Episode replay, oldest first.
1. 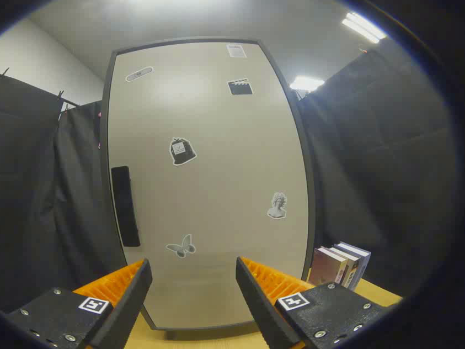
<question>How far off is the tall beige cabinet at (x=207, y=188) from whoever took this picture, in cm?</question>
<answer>25.7 cm</answer>
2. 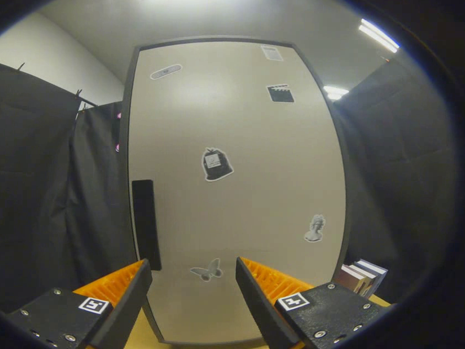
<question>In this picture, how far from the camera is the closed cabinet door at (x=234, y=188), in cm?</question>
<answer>23.5 cm</answer>
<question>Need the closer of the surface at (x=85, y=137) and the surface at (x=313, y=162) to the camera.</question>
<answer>the surface at (x=313, y=162)</answer>
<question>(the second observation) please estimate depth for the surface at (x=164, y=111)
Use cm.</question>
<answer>24.1 cm</answer>
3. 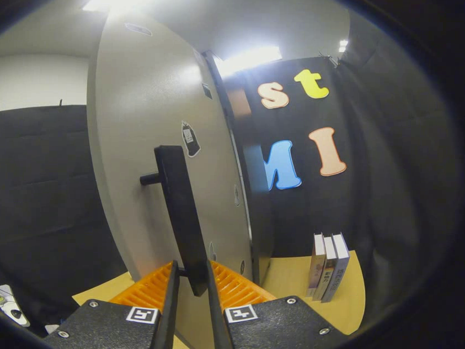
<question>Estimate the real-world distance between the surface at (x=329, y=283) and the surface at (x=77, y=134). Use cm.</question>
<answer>167.0 cm</answer>
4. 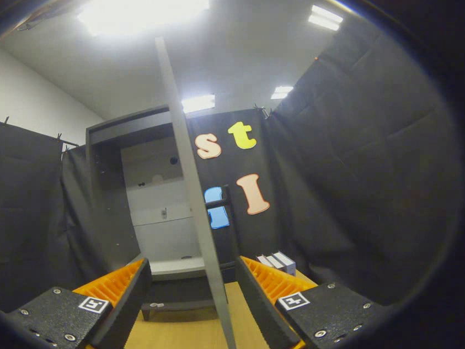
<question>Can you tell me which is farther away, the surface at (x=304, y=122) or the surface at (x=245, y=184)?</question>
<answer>the surface at (x=245, y=184)</answer>
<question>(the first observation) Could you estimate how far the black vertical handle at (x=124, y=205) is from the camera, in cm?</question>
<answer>22.8 cm</answer>
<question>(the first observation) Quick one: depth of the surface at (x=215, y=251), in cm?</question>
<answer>24.9 cm</answer>
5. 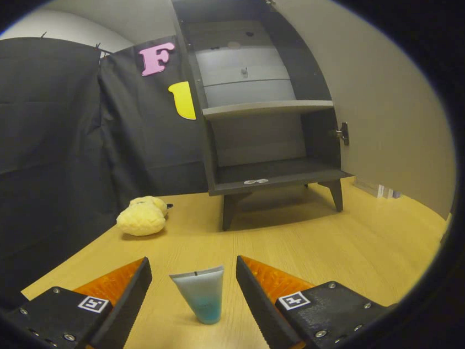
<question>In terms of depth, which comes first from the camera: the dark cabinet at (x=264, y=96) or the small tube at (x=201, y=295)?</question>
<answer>the small tube</answer>
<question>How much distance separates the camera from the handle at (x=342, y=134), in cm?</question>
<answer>37.9 cm</answer>
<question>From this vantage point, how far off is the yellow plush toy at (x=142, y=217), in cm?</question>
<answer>39.2 cm</answer>
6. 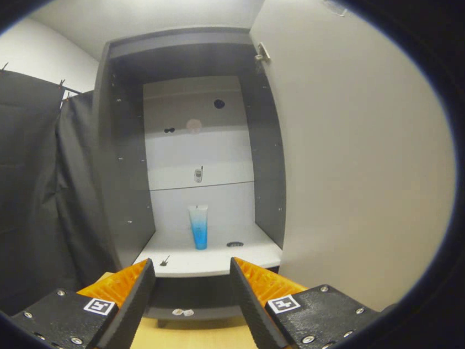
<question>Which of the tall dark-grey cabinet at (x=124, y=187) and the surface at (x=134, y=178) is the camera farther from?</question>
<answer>the surface at (x=134, y=178)</answer>
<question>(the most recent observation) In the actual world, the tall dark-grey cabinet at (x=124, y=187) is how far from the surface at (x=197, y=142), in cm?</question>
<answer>29.0 cm</answer>
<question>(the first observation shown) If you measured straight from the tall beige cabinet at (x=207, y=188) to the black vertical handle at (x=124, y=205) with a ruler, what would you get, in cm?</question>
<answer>12.7 cm</answer>
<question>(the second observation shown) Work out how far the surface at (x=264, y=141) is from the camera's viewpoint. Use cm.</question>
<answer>24.7 cm</answer>
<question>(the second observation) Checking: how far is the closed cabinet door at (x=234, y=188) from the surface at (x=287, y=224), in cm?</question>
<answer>9.5 cm</answer>
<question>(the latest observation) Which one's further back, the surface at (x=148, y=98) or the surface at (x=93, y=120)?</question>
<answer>the surface at (x=148, y=98)</answer>
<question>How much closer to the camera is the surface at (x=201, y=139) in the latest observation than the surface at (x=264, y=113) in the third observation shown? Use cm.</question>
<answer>47.6 cm</answer>
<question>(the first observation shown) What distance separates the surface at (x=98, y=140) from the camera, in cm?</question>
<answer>89.3 cm</answer>
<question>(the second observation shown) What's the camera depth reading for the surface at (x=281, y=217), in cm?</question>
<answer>23.6 cm</answer>
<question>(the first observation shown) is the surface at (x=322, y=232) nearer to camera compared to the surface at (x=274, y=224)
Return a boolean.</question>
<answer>false</answer>
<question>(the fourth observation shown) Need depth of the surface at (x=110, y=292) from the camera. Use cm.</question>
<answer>6.7 cm</answer>
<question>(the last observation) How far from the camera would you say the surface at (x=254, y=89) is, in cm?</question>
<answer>45.1 cm</answer>
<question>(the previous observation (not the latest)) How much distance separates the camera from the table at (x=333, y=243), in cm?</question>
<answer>30.7 cm</answer>
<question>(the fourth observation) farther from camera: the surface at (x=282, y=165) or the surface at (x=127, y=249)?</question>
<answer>the surface at (x=282, y=165)</answer>
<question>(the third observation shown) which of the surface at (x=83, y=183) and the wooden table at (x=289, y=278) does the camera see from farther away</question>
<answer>the surface at (x=83, y=183)</answer>
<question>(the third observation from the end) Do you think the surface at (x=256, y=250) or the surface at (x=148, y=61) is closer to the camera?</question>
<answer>the surface at (x=256, y=250)</answer>
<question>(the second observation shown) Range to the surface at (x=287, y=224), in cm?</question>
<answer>23.5 cm</answer>
